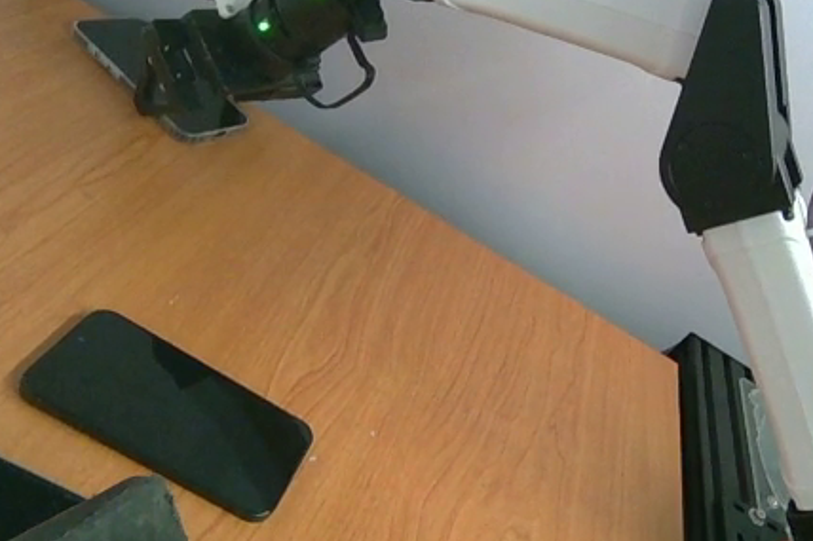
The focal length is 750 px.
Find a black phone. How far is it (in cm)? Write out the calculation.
Location: (111, 380)
Edge pixels: (52, 345), (289, 481)
Size in the image = √((289 − 52)² + (481 − 345)²) = 273 px
True size ≈ 14.7 cm
Distance = focal length × true size / size in the image = 750 × 14.7 / 273 = 40.4 cm
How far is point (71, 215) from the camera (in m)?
0.476
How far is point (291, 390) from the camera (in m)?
0.472
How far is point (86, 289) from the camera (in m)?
0.443
